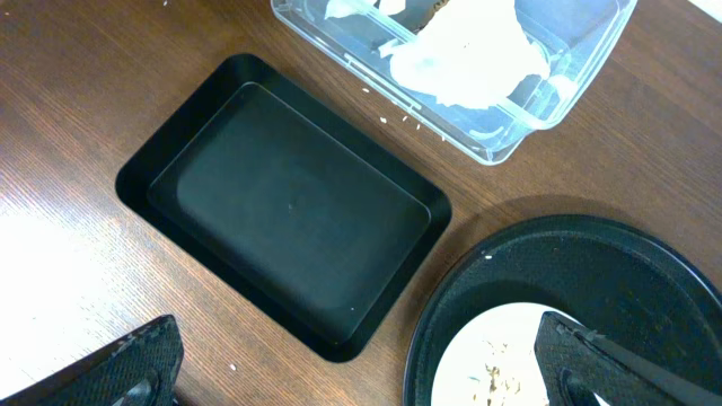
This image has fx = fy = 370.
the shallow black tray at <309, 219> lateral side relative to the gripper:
left
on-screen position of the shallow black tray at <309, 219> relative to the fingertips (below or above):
above
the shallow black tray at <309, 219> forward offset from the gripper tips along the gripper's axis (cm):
25.8
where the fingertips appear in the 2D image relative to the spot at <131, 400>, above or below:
above
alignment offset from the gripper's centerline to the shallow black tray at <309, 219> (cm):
5.3 left, 10.7 down
